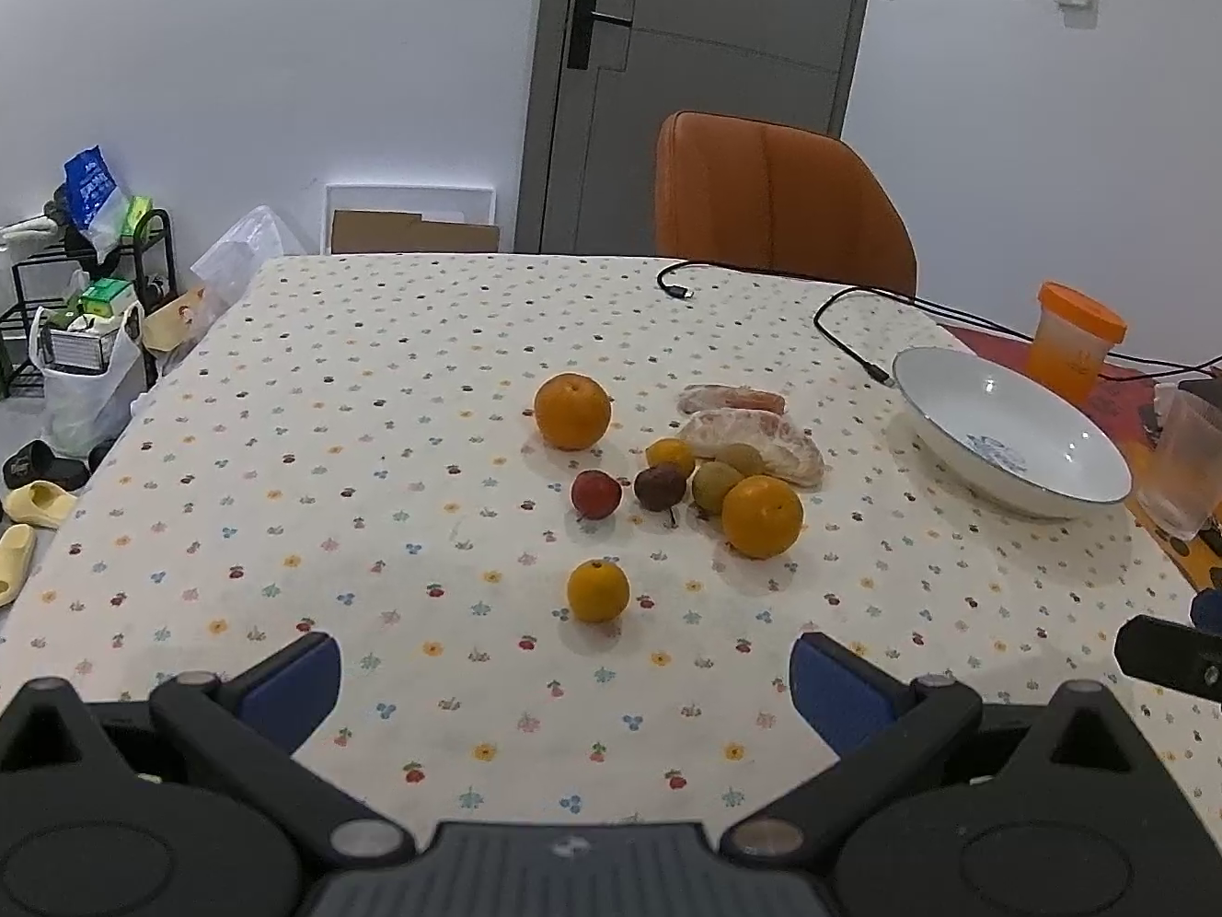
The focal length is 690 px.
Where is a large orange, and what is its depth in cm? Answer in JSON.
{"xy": [573, 407], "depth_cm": 36.2}
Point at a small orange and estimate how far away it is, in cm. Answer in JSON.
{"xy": [762, 506], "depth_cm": 30.8}
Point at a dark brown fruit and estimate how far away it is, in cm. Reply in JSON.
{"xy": [660, 486], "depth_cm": 33.6}
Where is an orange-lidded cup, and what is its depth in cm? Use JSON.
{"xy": [1079, 328], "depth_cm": 50.7}
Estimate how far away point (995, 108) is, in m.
1.078
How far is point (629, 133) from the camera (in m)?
1.664
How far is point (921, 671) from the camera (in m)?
0.267
